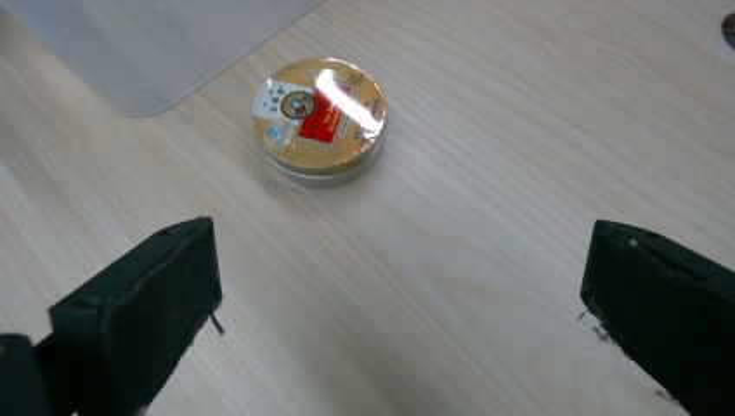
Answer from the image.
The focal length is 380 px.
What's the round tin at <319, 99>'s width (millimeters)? ~66 mm.
